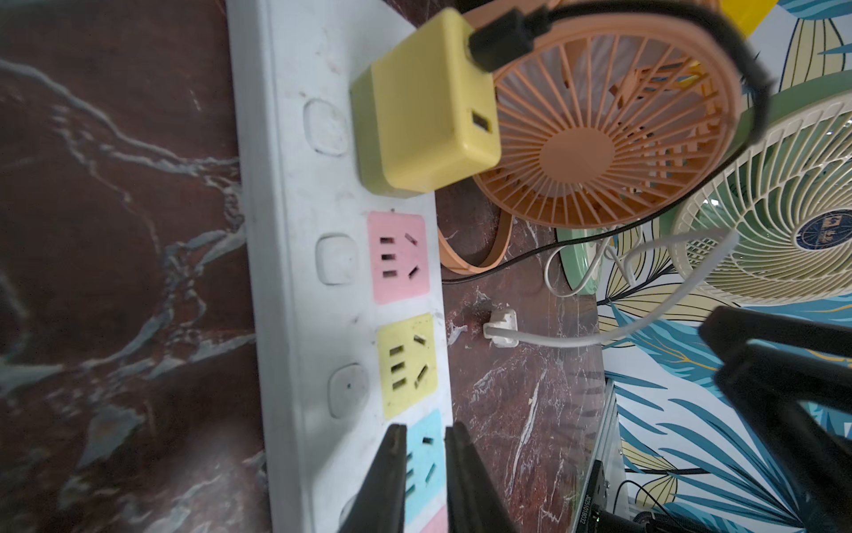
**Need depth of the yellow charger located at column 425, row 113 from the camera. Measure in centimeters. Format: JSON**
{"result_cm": 8.9}

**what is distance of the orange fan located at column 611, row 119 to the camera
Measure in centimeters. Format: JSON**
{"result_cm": 14.0}

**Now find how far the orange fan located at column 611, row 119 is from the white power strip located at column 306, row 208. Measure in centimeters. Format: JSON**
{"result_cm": 14.1}

